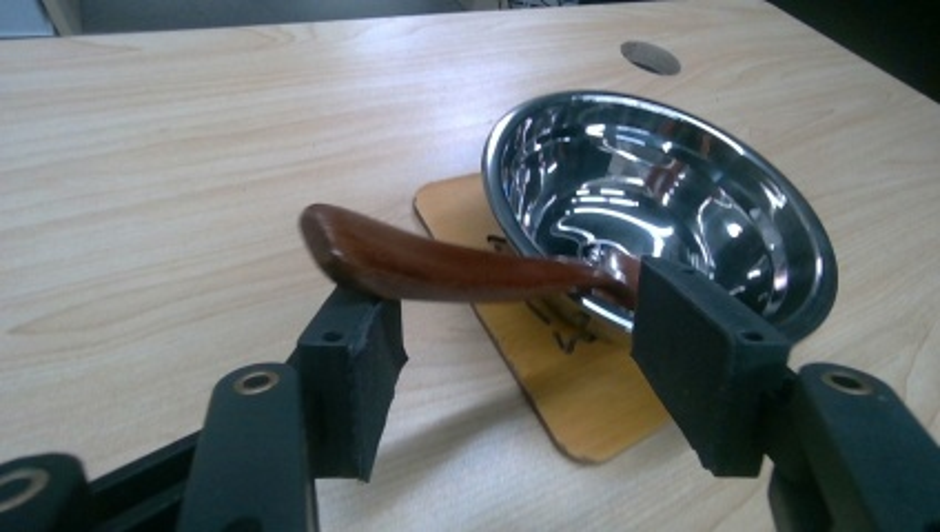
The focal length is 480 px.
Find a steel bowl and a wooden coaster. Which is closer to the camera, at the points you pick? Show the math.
Steel bowl: pixel (617, 176), depth ≈ 22.7 cm
Wooden coaster: pixel (595, 404), depth ≈ 17.3 cm
Compare the depths: 17.3 < 22.7
Closer to the camera: wooden coaster
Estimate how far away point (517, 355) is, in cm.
17.9
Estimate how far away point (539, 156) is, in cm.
20.6
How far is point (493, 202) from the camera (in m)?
0.161
